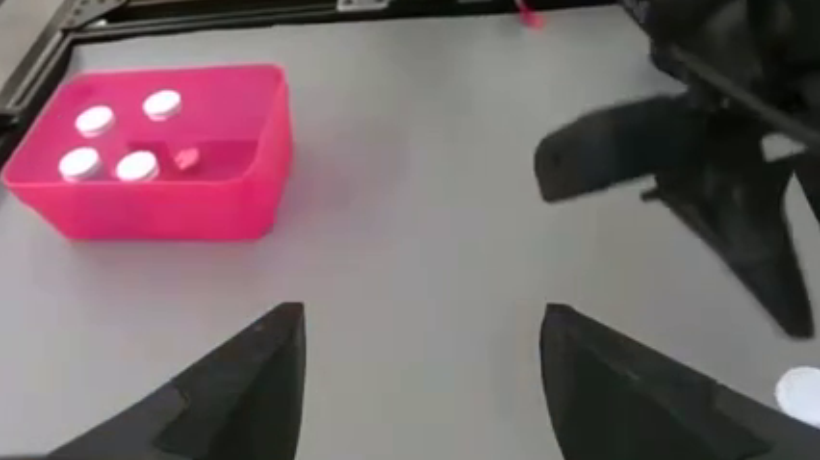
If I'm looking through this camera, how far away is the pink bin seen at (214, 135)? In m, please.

0.514 m

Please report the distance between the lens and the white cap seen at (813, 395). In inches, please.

10.3 in

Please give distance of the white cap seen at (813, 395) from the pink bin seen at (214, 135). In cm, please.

42.9 cm

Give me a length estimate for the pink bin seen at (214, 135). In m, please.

0.198 m

